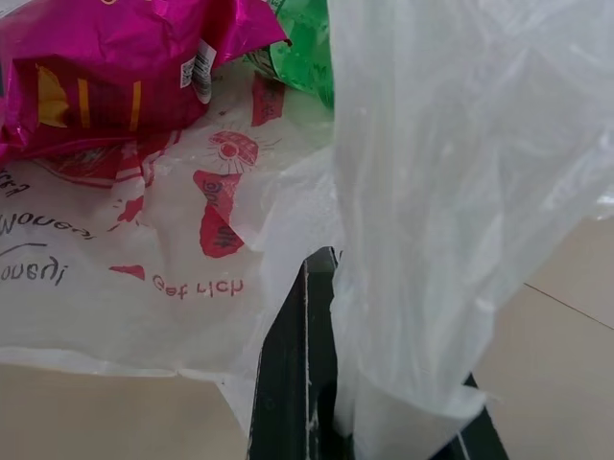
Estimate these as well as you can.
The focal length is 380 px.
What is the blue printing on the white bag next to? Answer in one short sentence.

The printing on the white bag is red and dark grey, not blue.

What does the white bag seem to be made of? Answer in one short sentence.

It seems to be made of thin plastic.

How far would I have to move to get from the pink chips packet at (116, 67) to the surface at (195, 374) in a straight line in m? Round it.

About 0.12 m

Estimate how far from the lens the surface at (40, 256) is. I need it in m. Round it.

About 0.13 m

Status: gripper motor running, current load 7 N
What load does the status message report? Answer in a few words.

7 N

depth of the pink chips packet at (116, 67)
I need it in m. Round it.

About 0.15 m

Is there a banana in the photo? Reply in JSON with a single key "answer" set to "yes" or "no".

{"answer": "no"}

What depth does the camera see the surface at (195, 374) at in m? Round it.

About 0.11 m

